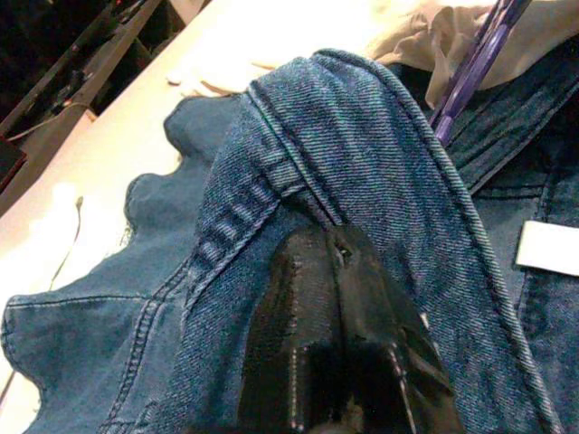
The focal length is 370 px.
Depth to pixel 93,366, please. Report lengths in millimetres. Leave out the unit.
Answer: 221
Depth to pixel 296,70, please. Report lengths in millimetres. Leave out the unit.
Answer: 99
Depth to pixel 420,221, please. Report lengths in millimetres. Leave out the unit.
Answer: 96
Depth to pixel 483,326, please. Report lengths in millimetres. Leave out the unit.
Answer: 89
